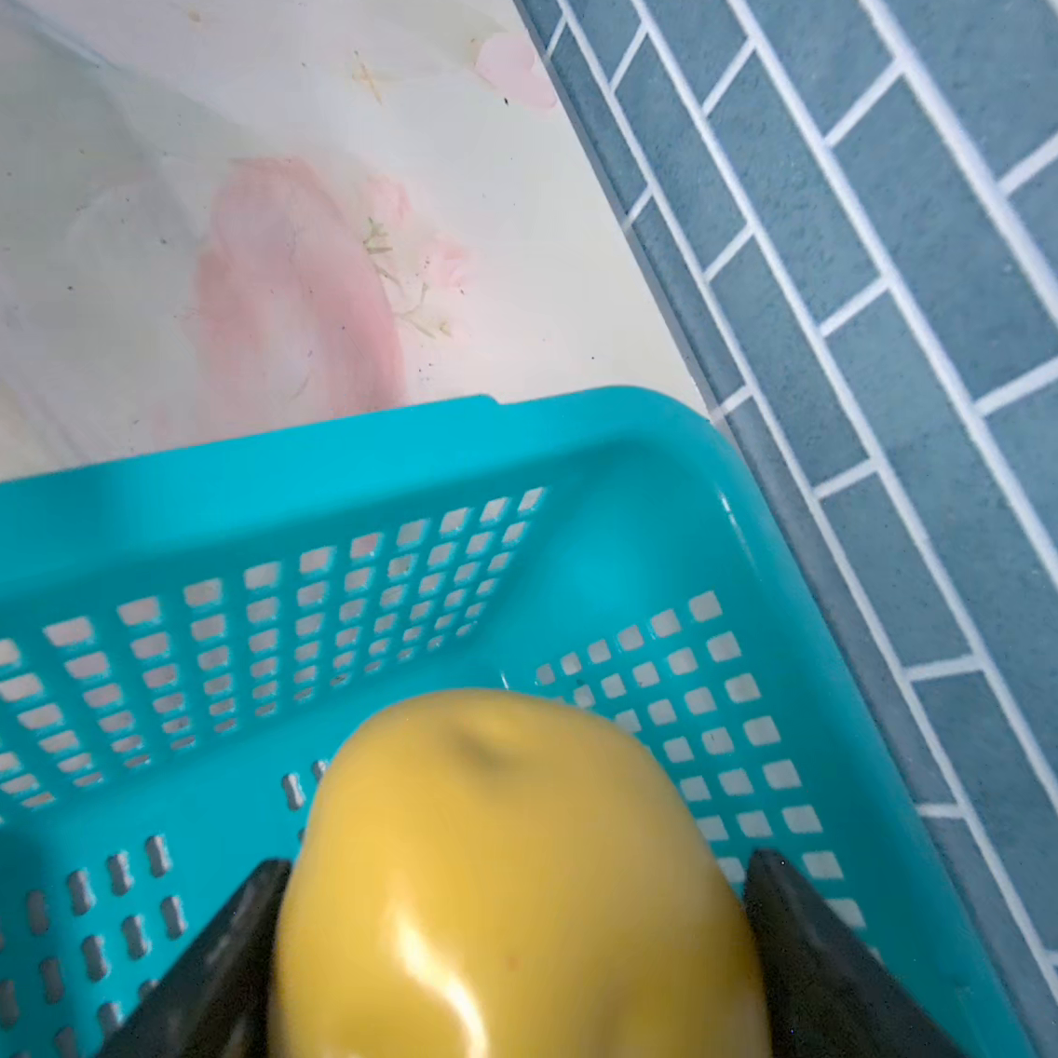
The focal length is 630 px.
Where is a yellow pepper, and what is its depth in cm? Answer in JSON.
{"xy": [499, 815], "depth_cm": 7.5}
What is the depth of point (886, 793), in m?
0.145
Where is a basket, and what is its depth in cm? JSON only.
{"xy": [85, 523], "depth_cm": 9.7}
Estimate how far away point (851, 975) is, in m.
0.069
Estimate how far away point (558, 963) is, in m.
0.067
